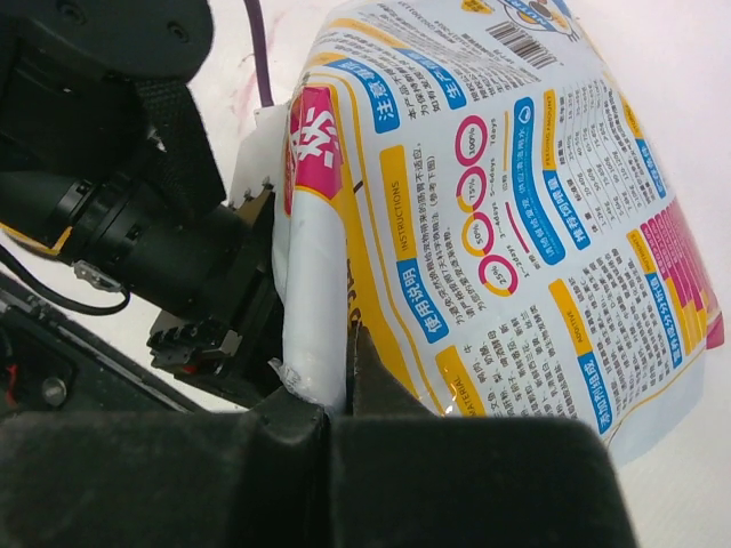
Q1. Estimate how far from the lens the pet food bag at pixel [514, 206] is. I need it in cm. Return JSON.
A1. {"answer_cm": 20.2}

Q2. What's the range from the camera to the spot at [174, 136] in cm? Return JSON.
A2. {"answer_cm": 14.6}

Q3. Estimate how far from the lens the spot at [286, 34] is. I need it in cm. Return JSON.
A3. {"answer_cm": 39.6}

